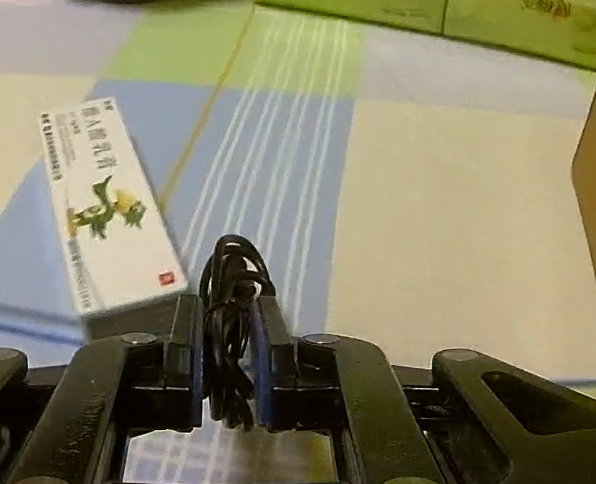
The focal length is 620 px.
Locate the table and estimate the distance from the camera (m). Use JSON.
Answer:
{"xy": [438, 184], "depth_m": 0.285}

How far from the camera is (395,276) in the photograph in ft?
0.807

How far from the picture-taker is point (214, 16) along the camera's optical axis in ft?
1.278

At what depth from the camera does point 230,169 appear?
28.4cm

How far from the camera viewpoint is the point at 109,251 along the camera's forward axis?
21.0 cm

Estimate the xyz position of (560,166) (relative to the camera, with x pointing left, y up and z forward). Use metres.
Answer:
(-0.133, 0.034, 0.299)

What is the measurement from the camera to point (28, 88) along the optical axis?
1.056 ft

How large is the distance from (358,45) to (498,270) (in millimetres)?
183

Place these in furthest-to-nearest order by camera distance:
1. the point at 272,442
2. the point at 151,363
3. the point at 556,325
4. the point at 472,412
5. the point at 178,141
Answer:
1. the point at 178,141
2. the point at 556,325
3. the point at 272,442
4. the point at 151,363
5. the point at 472,412

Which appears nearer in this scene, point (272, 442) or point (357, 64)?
point (272, 442)

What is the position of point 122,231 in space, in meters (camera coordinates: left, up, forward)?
(0.061, 0.003, 0.217)

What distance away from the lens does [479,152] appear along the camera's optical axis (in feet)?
0.991

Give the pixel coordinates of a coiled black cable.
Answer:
[228, 300]

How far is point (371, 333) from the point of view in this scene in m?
0.226

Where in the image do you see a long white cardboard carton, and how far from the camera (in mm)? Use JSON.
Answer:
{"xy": [107, 209], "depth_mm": 224}

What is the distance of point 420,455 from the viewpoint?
68 mm

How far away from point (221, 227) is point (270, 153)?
0.176 feet

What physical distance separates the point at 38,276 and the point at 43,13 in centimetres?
23.8

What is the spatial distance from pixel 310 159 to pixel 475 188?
0.256 feet

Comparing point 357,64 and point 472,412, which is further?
point 357,64
